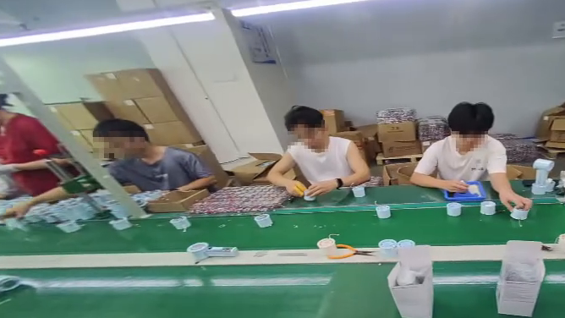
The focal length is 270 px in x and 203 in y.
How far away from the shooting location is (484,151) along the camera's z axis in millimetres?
1130

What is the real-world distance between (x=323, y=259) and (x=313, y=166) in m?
0.929

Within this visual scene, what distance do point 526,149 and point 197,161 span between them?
3609 millimetres

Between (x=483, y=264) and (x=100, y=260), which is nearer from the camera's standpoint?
(x=483, y=264)

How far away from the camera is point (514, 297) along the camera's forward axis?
1.312 feet

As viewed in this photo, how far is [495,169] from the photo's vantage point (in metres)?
1.063

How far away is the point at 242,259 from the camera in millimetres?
1024

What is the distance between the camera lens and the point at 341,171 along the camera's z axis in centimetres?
157.3

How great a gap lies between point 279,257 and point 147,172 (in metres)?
1.663

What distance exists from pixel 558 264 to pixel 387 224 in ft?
2.076

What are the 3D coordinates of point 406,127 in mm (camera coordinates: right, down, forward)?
(1535, -590, 3316)

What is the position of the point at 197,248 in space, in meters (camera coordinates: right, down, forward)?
(-0.286, 0.422, 1.083)

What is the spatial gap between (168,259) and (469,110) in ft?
4.626

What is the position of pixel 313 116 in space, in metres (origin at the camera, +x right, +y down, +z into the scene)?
(0.148, -0.262, 1.340)

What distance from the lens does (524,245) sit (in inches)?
15.51

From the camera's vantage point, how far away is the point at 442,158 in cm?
128.7

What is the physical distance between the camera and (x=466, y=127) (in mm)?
1023

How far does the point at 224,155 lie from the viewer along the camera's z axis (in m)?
4.741

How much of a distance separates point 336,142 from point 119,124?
1287 millimetres
